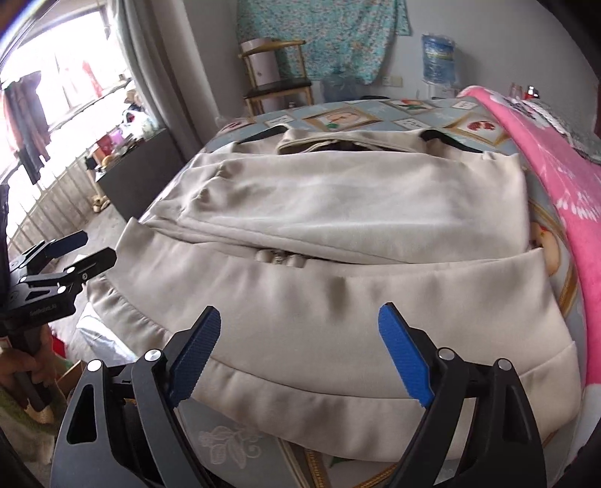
Along the viewing direction, how far away is pixel (241, 440)?
Answer:
It's 111 millimeters away.
what's the gap in depth from pixel (135, 265) to pixel (455, 79)
Answer:
815 millimeters, approximately.
Of pixel (394, 117) and pixel (158, 88), which has the smaller depth?
Answer:
Pretty sure it's pixel (394, 117).
From this vantage point, how far off is pixel (224, 198)?
Answer:
Roughly 260 millimeters.
